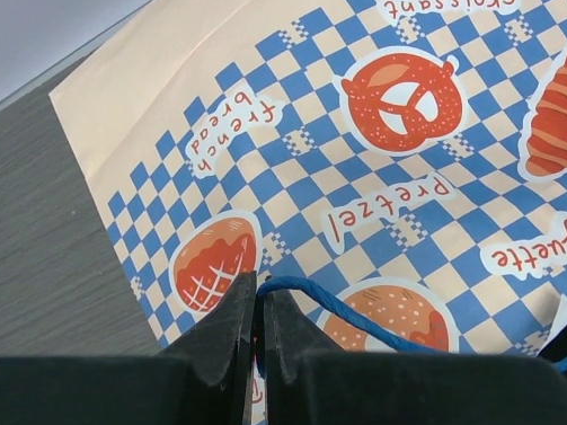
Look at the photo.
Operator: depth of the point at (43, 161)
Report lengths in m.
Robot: 0.465 meters
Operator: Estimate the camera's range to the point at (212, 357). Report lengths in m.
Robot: 0.077 meters
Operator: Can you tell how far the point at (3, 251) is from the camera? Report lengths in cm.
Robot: 46.4 centimeters
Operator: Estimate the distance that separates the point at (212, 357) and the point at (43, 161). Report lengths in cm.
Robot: 46.7 centimeters
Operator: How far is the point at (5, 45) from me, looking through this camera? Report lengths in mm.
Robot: 450 millimeters
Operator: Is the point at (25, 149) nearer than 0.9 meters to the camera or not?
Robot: Yep
